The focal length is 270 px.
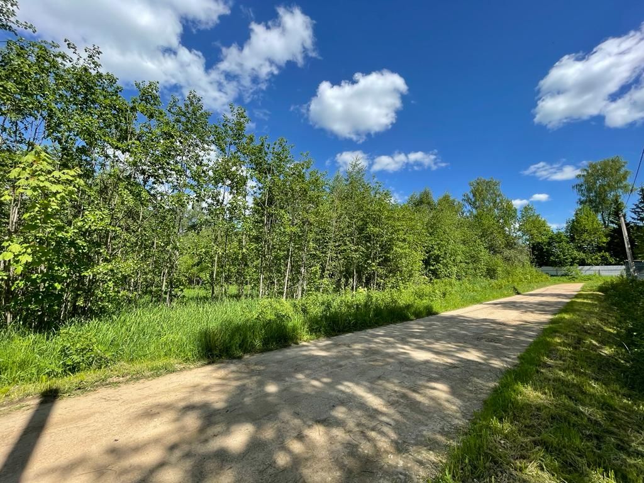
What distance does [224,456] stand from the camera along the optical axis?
6.44 feet

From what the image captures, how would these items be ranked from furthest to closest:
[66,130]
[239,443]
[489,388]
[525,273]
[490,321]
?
1. [525,273]
2. [490,321]
3. [66,130]
4. [489,388]
5. [239,443]

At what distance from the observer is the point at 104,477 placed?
1.76 meters

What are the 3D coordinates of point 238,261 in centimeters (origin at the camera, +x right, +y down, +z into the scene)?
(-372, 88, 1202)

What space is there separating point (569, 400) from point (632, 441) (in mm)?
608

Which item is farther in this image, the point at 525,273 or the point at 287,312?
the point at 525,273

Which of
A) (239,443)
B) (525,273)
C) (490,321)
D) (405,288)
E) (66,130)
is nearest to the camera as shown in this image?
(239,443)

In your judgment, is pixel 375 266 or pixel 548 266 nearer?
pixel 375 266

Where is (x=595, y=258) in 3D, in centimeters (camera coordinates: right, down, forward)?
(3740, 228, 3688)

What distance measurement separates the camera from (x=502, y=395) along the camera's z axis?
280 cm

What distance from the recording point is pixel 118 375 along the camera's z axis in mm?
3467

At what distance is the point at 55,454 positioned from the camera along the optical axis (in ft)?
6.50

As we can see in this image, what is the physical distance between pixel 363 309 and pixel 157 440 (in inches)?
230

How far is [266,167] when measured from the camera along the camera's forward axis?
10945 mm

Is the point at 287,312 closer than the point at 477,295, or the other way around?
the point at 287,312

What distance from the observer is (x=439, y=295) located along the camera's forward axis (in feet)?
37.1

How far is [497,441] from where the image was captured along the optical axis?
2.11 m

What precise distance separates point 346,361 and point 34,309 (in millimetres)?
5243

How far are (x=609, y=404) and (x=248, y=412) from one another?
3.52 metres

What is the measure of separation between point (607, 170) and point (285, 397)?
2013 inches

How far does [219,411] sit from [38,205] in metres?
3.65

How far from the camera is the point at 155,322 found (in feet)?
16.2

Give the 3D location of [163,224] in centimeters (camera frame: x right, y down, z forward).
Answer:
(-490, -52, 834)
